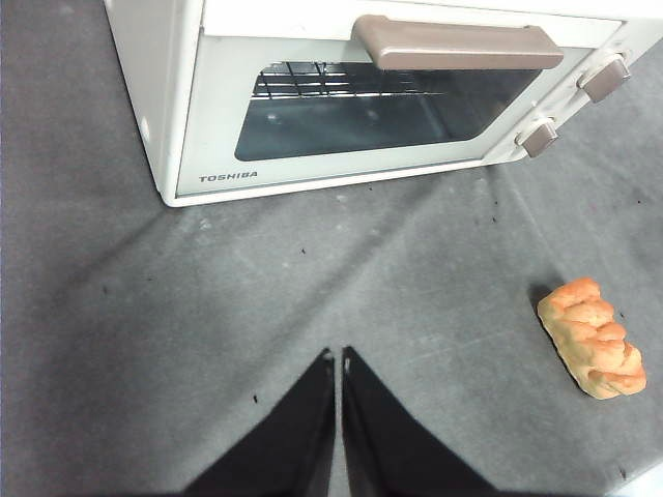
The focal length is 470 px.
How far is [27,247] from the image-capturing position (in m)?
0.308

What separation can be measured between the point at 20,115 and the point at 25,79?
0.120 ft

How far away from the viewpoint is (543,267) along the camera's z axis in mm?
478

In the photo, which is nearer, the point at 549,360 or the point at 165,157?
the point at 165,157

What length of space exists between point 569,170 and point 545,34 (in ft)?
1.075

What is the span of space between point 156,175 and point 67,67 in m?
0.152

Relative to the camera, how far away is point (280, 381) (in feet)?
1.074

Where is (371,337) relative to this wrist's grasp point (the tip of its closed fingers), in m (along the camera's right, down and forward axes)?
(0.025, 0.042, 0.237)

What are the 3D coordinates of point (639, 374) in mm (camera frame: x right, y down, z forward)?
(245, 102, 385)

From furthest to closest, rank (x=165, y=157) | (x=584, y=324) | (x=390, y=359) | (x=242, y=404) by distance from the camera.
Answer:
(x=584, y=324), (x=390, y=359), (x=242, y=404), (x=165, y=157)

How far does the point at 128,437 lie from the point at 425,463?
26.3 cm

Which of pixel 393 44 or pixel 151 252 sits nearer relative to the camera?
pixel 393 44

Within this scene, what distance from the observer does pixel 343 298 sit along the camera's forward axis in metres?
0.376

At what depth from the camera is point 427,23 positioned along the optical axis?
0.243 m

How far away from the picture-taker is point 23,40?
37.8cm

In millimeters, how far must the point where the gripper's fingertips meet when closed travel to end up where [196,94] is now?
162

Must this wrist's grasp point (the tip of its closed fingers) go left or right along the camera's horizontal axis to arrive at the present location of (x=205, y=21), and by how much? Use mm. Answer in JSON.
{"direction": "left", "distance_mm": 55}

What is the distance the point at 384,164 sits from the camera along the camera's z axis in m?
0.399

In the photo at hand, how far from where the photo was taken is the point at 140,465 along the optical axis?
10.84 inches

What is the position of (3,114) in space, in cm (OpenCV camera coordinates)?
(-24.5, -9.9, 34.3)

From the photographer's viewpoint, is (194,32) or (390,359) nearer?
(194,32)

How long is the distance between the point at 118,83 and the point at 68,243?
0.154 meters

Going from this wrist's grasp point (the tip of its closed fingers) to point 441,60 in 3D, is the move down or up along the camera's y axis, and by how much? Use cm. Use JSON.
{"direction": "up", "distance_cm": 12.2}

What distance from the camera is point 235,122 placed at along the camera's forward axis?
0.877 ft

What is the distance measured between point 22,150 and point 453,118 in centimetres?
34.8

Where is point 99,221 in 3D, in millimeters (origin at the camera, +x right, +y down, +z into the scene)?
(-169, -20, 333)

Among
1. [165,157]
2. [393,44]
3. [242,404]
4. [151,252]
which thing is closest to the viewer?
[393,44]
